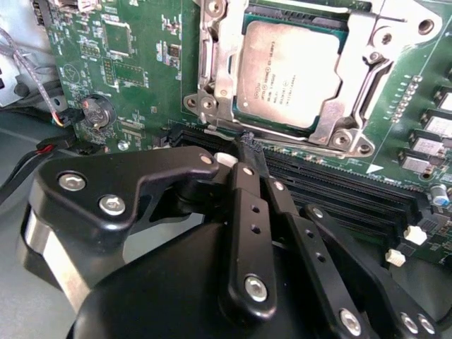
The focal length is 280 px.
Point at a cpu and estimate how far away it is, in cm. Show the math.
Location: (287, 71)
Opposite edges: (239, 66), (339, 85)
Apparent span = √((339 - 239)² + (85 - 66)²) = 102 px
Physical span ≈ 4.5 cm
Distance from the camera = focal length · physical span / apparent span = 280 · 4.5 / 102 = 12.4 cm
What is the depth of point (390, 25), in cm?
10.2
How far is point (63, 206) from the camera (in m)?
0.067
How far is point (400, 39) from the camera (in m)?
0.104
